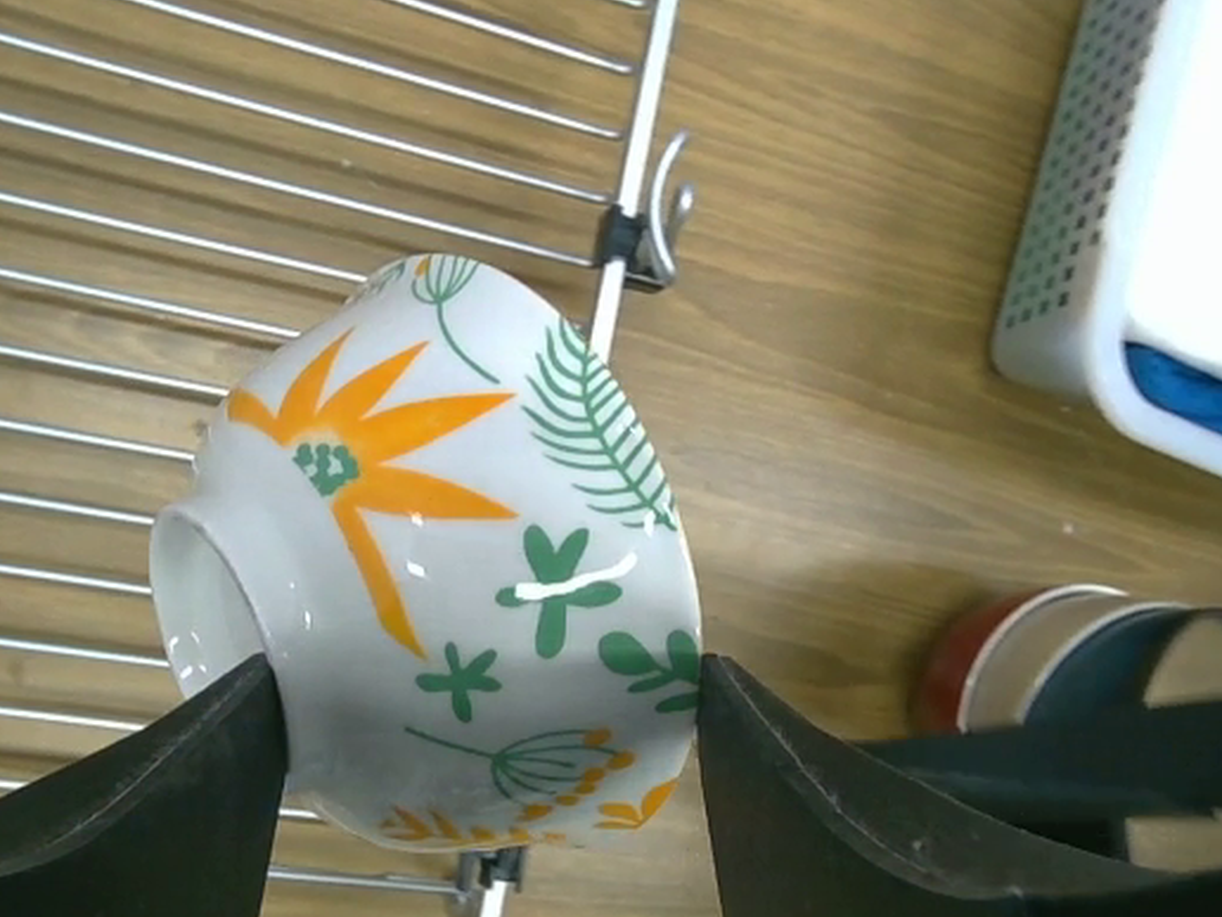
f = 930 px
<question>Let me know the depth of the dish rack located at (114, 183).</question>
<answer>34 cm.</answer>
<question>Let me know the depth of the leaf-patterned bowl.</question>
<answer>12 cm.</answer>
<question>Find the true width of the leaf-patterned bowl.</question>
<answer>9 cm.</answer>
